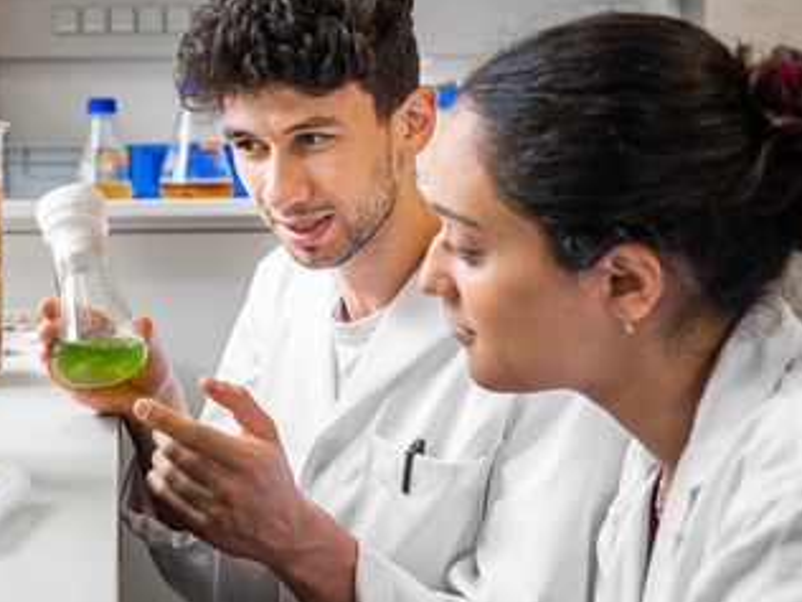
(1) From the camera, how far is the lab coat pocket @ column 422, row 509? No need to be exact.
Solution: 1.5 meters
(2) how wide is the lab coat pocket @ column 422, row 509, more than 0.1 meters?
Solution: yes
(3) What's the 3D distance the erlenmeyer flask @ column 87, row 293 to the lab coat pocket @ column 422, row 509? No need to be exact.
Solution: 0.4 meters
